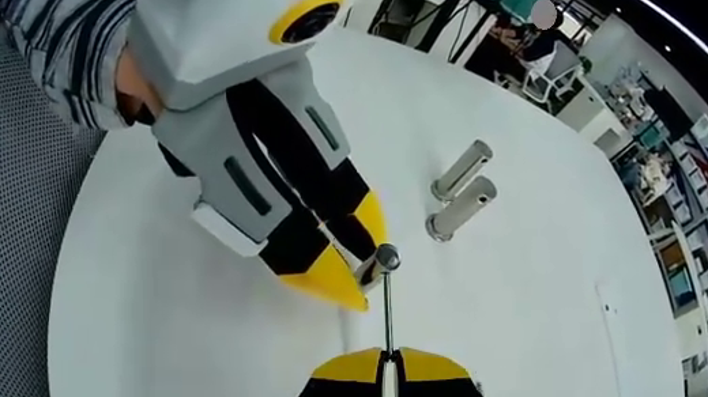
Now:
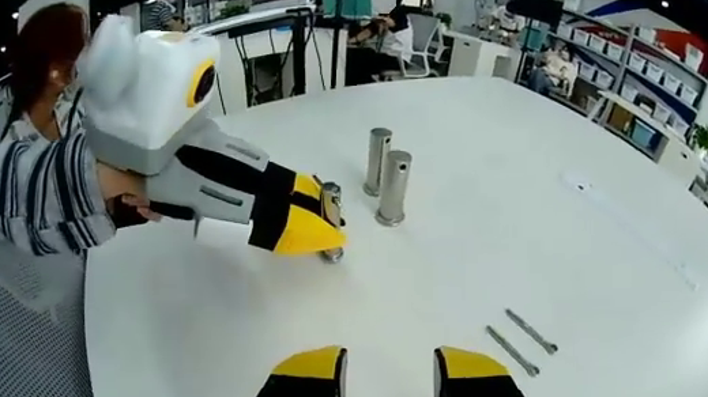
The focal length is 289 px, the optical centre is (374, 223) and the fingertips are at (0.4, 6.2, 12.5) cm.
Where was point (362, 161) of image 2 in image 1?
[446, 157]
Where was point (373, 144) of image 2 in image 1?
[468, 155]
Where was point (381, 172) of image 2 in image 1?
[459, 186]
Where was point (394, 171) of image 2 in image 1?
[472, 198]
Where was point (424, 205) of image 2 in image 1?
[475, 239]
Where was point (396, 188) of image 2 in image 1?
[464, 211]
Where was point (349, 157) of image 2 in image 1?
[437, 149]
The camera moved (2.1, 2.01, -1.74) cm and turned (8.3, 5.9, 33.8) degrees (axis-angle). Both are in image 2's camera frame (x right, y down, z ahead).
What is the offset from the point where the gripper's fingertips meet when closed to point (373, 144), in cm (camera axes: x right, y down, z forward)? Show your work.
In image 1: (468, 155)
Lens distortion: too large to triangulate
Depth by eye ≈ 25.3 cm
Right of the camera = (x - centre x) × depth / focal length = (373 - 374) × 25.3 / 289 = -0.1 cm
Down from the camera = (y - centre y) × depth / focal length = (144 - 223) × 25.3 / 289 = -6.9 cm
From the fingertips = (right, down, depth) - fingertips = (-0.1, -6.9, 25.3) - (0.4, 6.2, 12.5) = (-0.5, -13.1, 12.8) cm
If I closed now, would that point be between the fingertips? no
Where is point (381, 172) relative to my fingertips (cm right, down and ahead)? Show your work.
In image 1: (459, 186)
Lens distortion: small
With the camera's turn undone = (459, 186) rotated by (-8.3, -5.9, -33.8) degrees = (406, 195)
Disparity in x = 406 - 381 = 25 px
Pixels from centre = 406 - 374 = 32 px
Depth = (focal length × move right - pixels from centre × move ahead) / disparity = (289 × 2.1 - 32 × (-1.74)) / 25 = (606.9 - (-55.68)) / 25 = 662.58 / 25 = 26.5 cm
Right of the camera = (x - centre x) × depth / focal length = (381 - 374) × 26.5 / 289 = 0.6 cm
Down from the camera = (y - centre y) × depth / focal length = (172 - 223) × 26.5 / 289 = -4.7 cm
From the fingertips = (right, down, depth) - fingertips = (0.6, -4.7, 26.5) - (0.4, 6.2, 12.5) = (0.2, -10.9, 14.0) cm
If I closed now, would that point be between the fingertips? no
